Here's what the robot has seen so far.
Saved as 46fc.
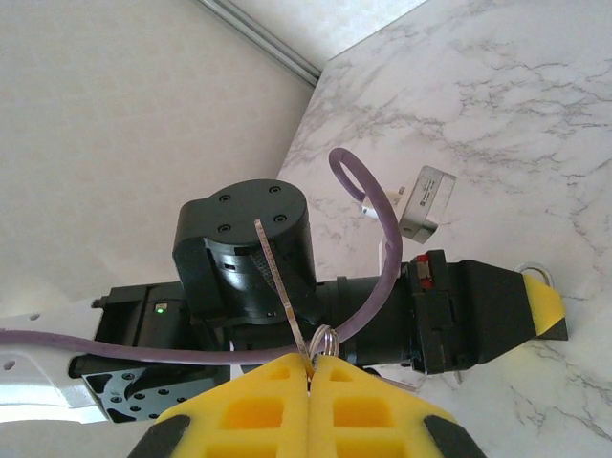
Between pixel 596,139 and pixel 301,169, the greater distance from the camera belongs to pixel 301,169.
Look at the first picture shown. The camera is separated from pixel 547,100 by 0.319 m.
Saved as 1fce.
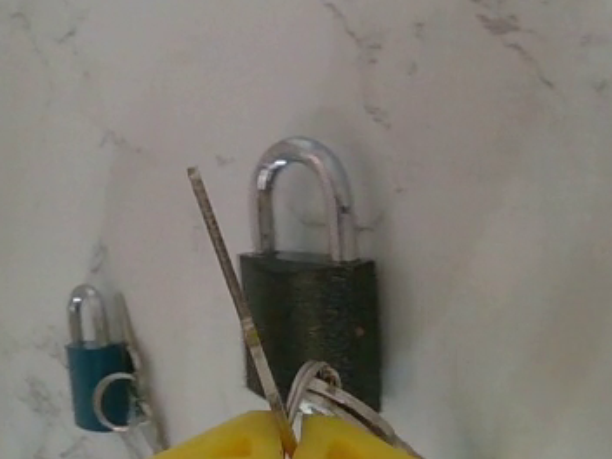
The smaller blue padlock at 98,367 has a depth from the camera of 0.197 m.
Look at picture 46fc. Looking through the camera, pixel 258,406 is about 0.071 m away.
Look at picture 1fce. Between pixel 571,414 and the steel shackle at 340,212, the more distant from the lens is the steel shackle at 340,212.
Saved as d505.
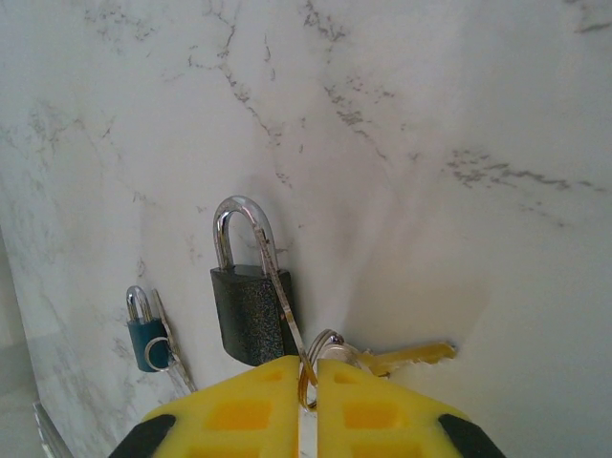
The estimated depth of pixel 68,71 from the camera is 0.213 m.
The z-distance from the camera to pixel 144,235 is 0.180 m.
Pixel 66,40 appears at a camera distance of 0.206 m.
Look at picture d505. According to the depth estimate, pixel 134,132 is 0.168 m from the camera.
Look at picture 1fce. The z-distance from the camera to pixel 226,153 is 0.157 m.
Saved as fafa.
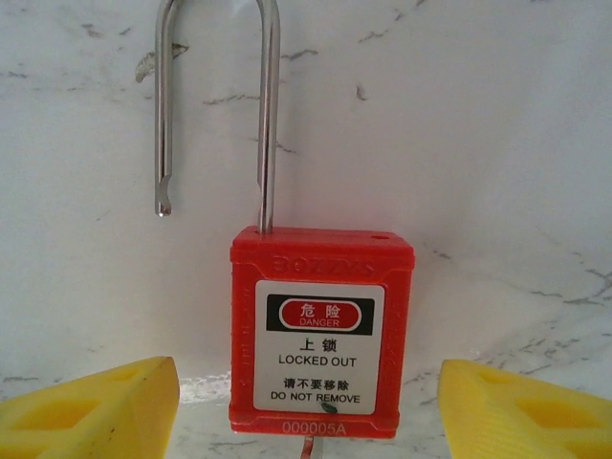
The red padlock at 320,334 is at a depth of 0.080 m.
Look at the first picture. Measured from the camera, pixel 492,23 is 0.417 m away.
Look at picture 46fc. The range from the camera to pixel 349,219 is 0.488 m.
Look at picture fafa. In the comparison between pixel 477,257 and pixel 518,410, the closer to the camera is pixel 518,410.
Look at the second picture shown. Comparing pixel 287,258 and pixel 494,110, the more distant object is pixel 287,258.
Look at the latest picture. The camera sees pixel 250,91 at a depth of 0.091 m.
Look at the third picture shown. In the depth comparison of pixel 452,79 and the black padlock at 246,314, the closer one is pixel 452,79.
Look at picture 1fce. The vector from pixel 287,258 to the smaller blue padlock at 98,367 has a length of 0.093 m.
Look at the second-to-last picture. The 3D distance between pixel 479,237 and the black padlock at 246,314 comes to 0.067 m.
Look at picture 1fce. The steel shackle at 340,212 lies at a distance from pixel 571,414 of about 0.049 m.
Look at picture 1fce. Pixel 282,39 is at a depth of 0.139 m.
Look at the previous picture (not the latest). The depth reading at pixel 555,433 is 0.069 m.
